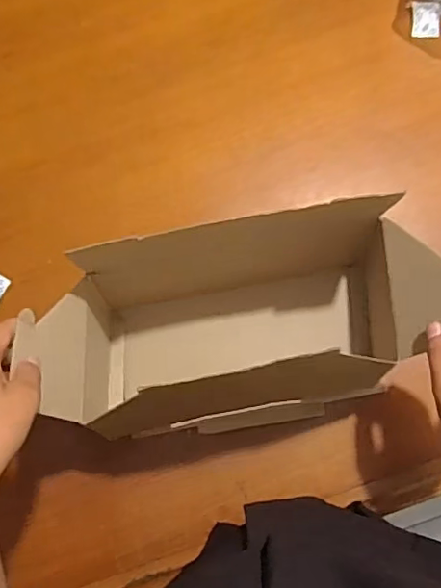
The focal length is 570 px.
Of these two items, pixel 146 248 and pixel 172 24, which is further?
pixel 172 24

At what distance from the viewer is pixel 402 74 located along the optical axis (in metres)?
0.654

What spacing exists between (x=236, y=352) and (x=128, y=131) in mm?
265

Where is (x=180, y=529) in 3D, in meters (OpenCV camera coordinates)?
(-0.041, 0.240, 0.548)

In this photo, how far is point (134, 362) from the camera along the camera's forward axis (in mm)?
585

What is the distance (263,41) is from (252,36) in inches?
0.51

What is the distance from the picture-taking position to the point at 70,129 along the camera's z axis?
2.107ft

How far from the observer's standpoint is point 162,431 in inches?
22.31

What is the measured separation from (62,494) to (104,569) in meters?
0.087

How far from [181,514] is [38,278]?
0.293 meters

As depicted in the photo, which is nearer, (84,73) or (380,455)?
(380,455)

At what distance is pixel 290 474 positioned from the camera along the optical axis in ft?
1.820

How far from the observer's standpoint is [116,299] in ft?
1.942

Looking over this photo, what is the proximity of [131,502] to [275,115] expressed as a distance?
0.435m

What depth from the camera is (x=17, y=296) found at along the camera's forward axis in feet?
2.017

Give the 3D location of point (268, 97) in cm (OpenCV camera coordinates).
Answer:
(5.1, -20.5, 64.8)

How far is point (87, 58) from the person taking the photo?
66.2cm

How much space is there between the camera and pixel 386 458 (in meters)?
0.563

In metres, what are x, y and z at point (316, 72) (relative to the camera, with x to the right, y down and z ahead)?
(0.103, -0.233, 0.655)

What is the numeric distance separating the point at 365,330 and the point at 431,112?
24.7 centimetres

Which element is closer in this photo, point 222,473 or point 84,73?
point 222,473
